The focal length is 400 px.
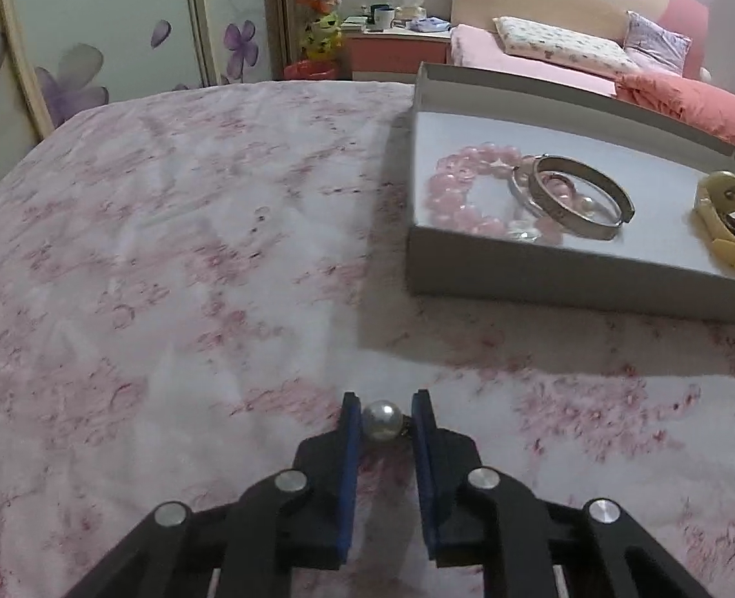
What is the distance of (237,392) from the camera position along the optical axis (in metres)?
0.132

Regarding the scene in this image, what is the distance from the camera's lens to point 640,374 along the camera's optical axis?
132mm

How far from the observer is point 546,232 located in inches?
7.04

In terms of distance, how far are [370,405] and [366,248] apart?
0.262 ft

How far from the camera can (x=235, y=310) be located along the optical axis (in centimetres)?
15.6

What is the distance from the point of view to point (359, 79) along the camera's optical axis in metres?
1.671

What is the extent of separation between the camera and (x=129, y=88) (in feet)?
2.779

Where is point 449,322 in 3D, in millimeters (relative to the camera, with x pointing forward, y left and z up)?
(151, -32, -9)

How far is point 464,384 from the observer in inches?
5.28

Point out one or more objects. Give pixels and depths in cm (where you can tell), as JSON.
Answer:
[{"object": "pearl earring", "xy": [382, 418], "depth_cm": 11.7}, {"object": "pink flowered cloth", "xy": [162, 275], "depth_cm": 17.0}, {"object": "pink bead bracelet", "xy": [463, 191]}, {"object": "silver bangle", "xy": [579, 195]}, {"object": "grey tray", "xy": [595, 281], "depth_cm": 13.7}]

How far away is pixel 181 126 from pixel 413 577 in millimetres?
333

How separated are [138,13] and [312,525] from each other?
128.4 cm

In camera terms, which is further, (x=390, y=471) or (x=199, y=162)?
(x=199, y=162)

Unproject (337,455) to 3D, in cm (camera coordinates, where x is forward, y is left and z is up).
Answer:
(8.8, 0.7, -3.7)

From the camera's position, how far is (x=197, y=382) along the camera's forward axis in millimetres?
135

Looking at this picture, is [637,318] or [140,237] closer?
[637,318]

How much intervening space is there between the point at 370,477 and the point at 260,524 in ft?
0.192

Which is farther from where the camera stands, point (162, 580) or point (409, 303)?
point (409, 303)
